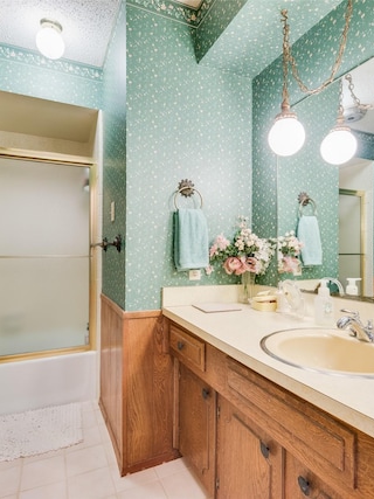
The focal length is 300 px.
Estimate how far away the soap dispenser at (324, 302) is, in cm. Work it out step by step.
Opposite edges: (322, 279), (324, 325)
Real span ≈ 20.4 cm
Apparent span = √((324 − 322)² + (325 − 279)²) = 46 px
Depth = focal length × real span / apparent span = 300 × 20.4 / 46 = 133.0 cm
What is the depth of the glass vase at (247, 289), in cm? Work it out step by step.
Opposite edges: (249, 272), (244, 303)
Real span ≈ 20.0 cm
Apparent span = √((249 − 244)² + (303 − 272)²) = 31 px
Depth = focal length × real span / apparent span = 300 × 20.0 / 31 = 193.5 cm
